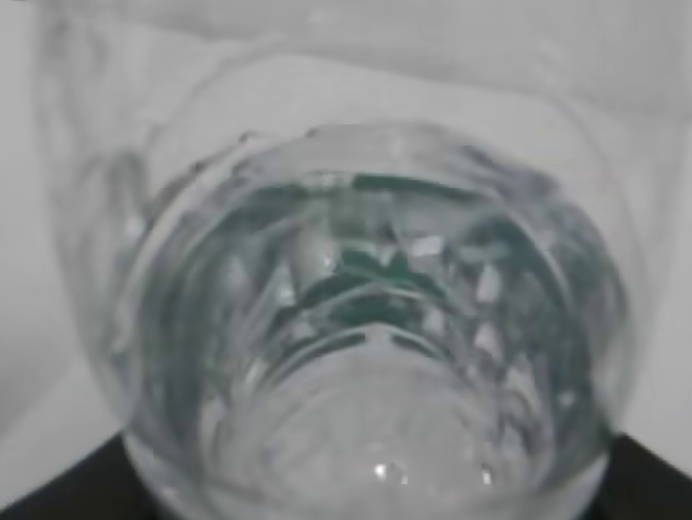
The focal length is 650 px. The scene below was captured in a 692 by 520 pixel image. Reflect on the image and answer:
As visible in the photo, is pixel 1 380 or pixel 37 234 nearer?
pixel 1 380

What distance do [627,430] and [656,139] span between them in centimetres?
22.4

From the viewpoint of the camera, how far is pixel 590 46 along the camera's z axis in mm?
410

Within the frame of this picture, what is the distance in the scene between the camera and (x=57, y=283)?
1.040ft

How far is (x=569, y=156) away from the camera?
1.275 ft

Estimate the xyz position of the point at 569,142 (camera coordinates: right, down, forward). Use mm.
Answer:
(140, -74, 399)

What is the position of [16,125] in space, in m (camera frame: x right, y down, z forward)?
(-0.211, -0.087, 0.424)

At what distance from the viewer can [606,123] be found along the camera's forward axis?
0.414 metres

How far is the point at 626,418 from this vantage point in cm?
26.2

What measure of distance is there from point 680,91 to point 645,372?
23.5cm

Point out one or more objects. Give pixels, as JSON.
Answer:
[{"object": "Nongfu Spring water bottle", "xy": [365, 332]}]

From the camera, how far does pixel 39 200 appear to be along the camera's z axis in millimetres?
365

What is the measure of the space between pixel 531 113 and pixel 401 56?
0.096 metres

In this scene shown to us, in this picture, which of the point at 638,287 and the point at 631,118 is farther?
the point at 631,118

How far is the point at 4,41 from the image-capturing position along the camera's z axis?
20.20 inches

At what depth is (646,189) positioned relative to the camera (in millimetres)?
372

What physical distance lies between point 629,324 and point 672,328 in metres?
0.022
